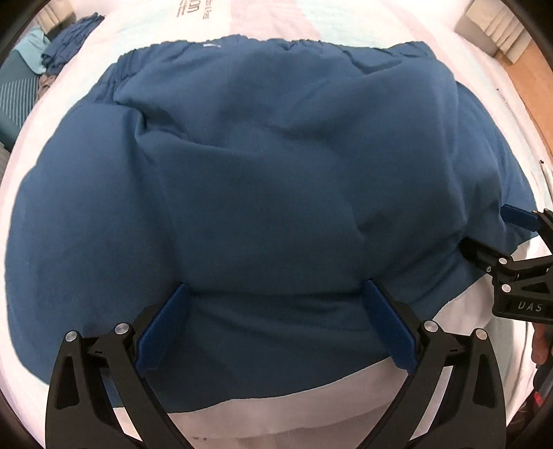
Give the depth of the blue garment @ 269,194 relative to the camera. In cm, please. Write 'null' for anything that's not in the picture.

The blue garment @ 269,194 sits about 9.7 cm away.

